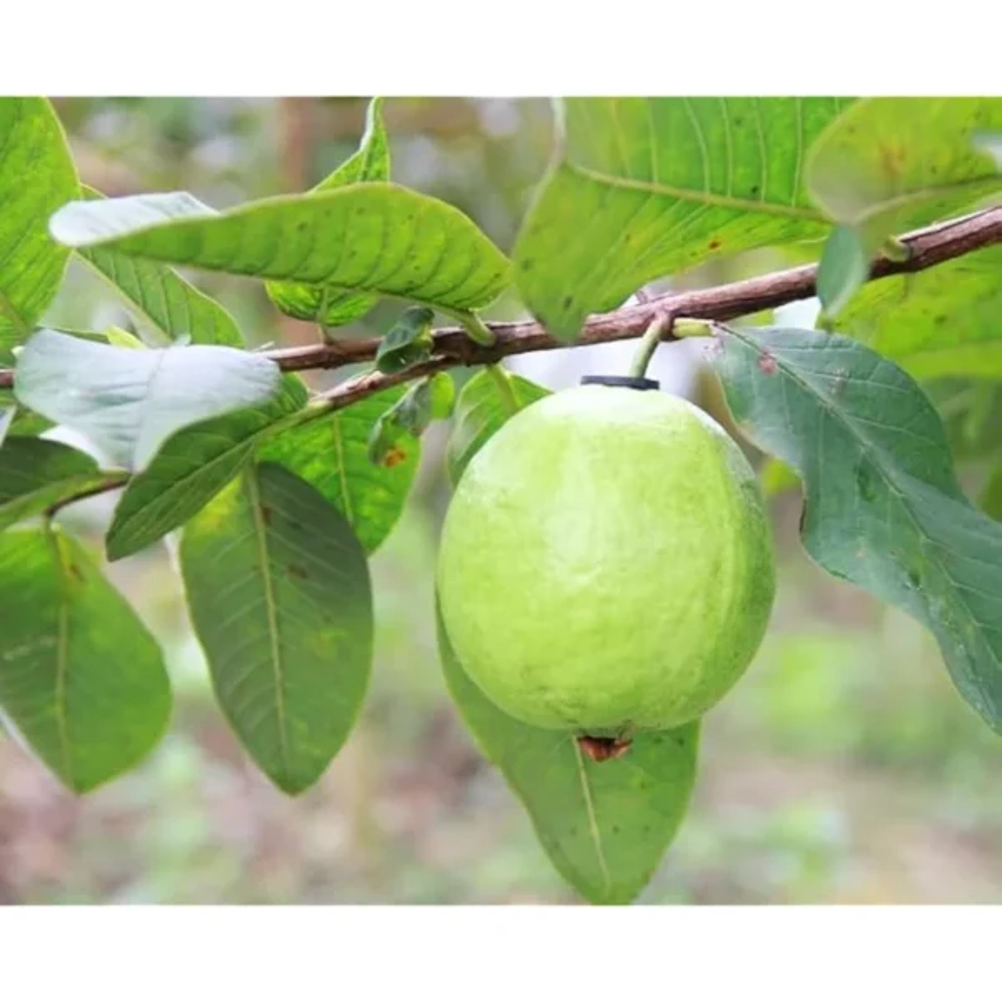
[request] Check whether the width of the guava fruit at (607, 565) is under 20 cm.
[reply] Yes.
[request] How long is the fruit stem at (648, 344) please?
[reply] 1.8 cm.
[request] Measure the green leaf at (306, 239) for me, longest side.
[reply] 10.2 cm.
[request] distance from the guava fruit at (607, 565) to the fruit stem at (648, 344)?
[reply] 6.8 cm.
